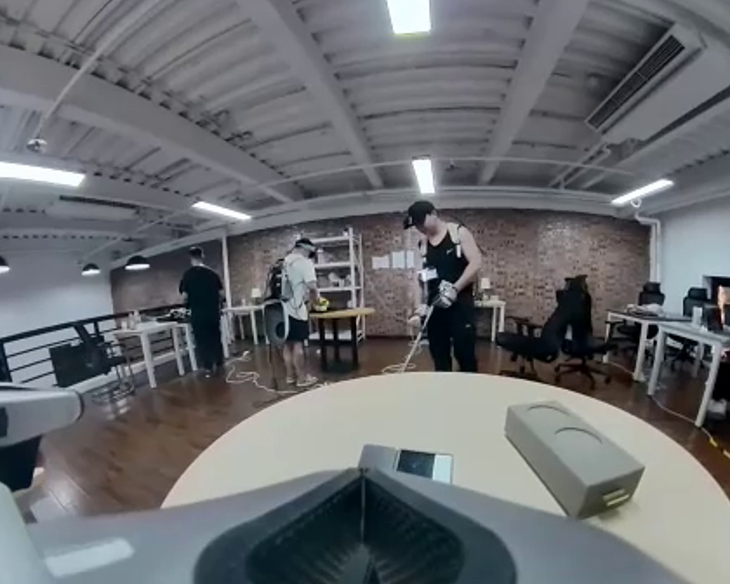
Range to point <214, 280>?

Approx. 3.05 m

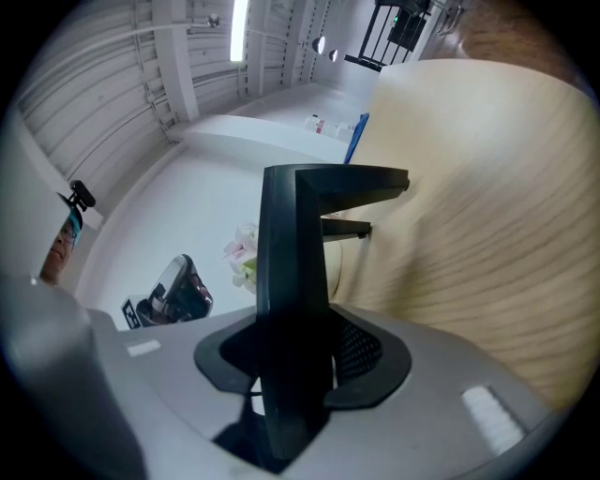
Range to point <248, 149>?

Approx. 1.20 m

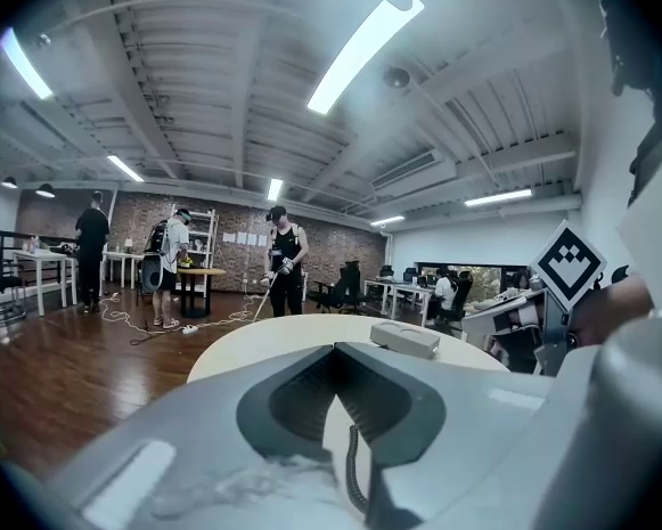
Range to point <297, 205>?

Approx. 4.70 m

